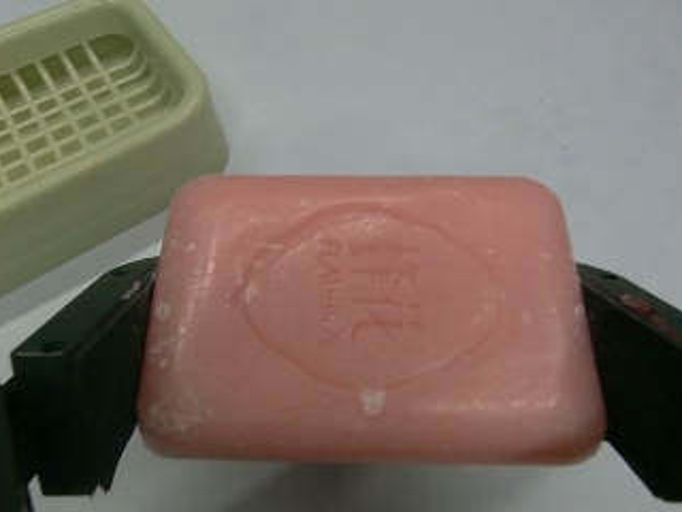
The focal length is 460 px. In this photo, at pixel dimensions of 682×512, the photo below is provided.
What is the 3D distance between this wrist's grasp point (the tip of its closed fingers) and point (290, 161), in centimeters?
8.3

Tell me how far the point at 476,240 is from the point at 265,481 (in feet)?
0.304

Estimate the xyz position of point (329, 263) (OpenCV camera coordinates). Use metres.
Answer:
(-0.002, 0.001, 0.074)

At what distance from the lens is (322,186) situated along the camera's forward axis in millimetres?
79

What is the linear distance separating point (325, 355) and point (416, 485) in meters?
0.081

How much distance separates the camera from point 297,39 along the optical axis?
0.705 ft

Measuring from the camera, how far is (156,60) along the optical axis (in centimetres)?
16.7

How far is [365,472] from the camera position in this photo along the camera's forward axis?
0.425 feet

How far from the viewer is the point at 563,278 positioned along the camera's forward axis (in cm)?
7.7

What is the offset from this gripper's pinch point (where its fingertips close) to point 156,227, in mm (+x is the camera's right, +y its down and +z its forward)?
(-68, -18, 49)

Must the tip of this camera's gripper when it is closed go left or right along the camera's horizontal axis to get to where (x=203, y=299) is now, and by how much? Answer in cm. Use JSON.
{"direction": "left", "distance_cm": 2.3}

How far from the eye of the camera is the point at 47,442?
0.200ft

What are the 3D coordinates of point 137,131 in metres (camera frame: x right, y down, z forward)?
(-0.064, -0.039, 0.142)

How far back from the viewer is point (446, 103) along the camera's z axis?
19.9 cm

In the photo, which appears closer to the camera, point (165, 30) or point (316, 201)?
point (316, 201)

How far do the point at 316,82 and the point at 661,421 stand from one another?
0.575 feet

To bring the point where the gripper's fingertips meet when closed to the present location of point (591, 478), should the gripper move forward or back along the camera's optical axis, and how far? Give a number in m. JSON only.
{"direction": "forward", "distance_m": 0.019}

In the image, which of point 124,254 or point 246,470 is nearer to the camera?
point 246,470

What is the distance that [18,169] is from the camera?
0.154 m

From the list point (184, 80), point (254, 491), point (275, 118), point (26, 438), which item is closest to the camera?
point (26, 438)

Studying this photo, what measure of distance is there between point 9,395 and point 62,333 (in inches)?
0.41

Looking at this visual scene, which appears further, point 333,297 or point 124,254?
point 124,254

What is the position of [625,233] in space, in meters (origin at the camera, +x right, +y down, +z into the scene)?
(0.102, -0.008, 0.173)

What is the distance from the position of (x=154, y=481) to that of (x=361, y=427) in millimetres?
90

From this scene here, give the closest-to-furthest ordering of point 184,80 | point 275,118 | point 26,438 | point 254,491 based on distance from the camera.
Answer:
point 26,438
point 254,491
point 184,80
point 275,118

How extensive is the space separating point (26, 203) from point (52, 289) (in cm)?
3.3

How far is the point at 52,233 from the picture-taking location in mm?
142
